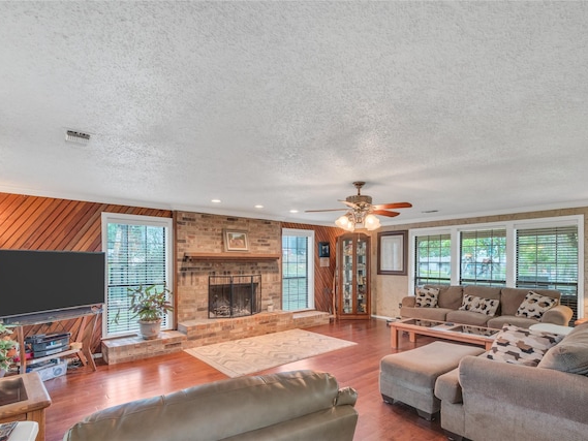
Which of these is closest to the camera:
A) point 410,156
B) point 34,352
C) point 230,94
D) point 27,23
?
point 27,23

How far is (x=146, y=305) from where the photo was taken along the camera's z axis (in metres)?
5.15

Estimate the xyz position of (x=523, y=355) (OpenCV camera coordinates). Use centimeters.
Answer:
(190, 112, 272)

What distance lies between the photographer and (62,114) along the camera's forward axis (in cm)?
211

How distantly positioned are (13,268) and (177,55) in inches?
151

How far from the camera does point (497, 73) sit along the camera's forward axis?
5.17ft

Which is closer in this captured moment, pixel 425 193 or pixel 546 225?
pixel 425 193

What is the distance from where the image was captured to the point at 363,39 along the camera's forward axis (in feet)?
4.43

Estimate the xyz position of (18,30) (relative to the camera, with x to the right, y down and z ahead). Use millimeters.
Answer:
(-1050, -724, 1308)

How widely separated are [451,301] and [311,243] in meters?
3.29

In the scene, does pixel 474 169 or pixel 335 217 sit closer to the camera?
pixel 474 169

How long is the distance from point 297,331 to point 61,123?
5.44 m

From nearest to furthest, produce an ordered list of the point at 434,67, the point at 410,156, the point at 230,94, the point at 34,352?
1. the point at 434,67
2. the point at 230,94
3. the point at 410,156
4. the point at 34,352

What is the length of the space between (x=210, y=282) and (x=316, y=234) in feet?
9.89

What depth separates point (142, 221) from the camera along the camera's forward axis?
18.3 feet

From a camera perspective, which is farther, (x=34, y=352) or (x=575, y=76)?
(x=34, y=352)

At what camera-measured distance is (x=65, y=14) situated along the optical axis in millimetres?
1225

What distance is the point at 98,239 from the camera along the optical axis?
5104 mm

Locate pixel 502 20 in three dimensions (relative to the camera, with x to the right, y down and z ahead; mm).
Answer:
(767, -736, 1212)

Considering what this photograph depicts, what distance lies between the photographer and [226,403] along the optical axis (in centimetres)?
128

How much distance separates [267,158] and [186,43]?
1.67 m

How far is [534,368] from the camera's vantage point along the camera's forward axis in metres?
2.39

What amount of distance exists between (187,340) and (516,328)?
458 centimetres
